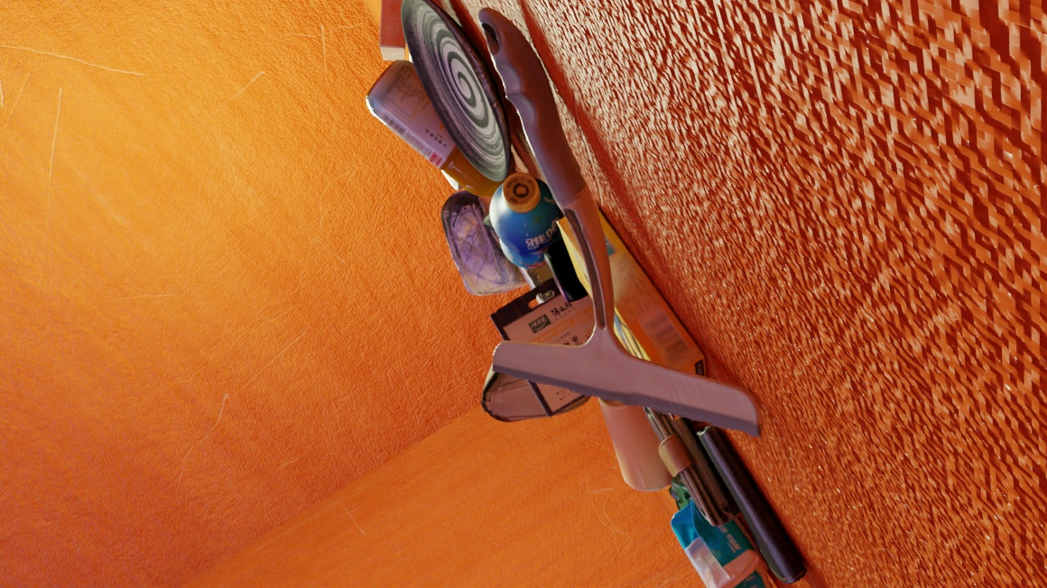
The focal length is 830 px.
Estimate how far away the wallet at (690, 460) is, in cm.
72.2
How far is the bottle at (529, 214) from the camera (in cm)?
77.2
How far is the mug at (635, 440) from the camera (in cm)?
92.4
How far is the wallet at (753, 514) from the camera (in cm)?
63.5
